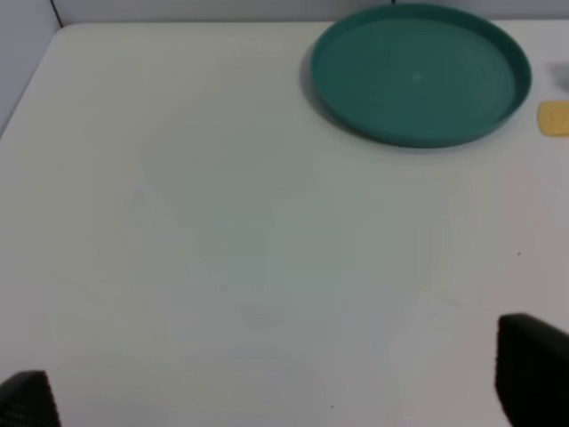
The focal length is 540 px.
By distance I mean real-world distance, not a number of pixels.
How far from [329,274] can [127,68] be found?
354mm

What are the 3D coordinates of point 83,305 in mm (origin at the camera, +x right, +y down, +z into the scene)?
(-155, 74, 422)

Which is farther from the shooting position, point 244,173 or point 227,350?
point 244,173

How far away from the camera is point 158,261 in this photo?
0.449 meters

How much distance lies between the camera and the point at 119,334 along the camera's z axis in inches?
15.99

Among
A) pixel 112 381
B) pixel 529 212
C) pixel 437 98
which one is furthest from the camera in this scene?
pixel 437 98

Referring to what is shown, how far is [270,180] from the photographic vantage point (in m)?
0.506

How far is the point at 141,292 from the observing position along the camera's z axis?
429 mm

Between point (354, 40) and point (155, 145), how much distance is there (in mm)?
271

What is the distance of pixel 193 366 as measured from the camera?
0.389 m

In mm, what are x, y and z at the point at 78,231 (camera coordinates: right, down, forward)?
(-177, 19, 469)

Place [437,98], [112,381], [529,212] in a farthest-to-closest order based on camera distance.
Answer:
1. [437,98]
2. [529,212]
3. [112,381]

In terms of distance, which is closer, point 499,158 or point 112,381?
point 112,381

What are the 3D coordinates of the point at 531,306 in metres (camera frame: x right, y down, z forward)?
(0.189, 0.074, 0.418)

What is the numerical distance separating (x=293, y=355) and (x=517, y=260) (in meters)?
0.202

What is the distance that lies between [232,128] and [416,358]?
0.290m

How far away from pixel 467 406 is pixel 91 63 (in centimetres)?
52.5

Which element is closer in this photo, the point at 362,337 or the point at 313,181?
the point at 362,337

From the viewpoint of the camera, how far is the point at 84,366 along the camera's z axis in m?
0.390

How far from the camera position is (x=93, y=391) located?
378mm

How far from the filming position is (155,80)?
0.605m

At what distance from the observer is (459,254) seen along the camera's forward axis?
45.0 centimetres

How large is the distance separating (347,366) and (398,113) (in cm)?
28.3
